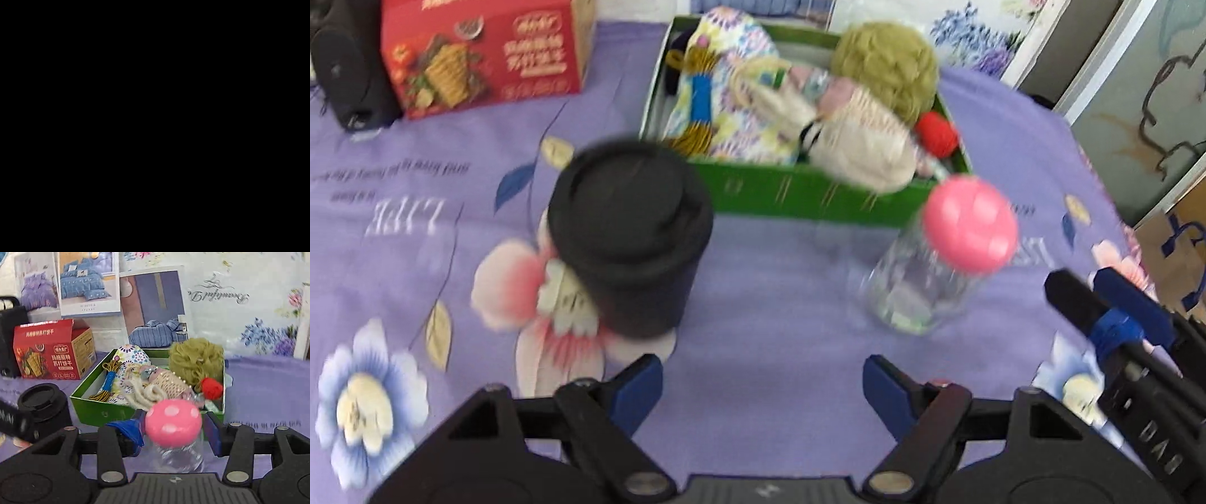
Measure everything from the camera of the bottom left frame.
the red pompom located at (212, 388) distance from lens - 13.8 inches
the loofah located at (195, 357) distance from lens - 15.0 inches
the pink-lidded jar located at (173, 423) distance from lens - 8.7 inches
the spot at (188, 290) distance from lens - 19.2 inches
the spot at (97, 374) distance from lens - 18.6 inches
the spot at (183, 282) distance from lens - 17.6 inches
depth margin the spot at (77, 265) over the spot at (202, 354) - 4.7 inches
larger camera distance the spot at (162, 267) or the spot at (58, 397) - the spot at (162, 267)
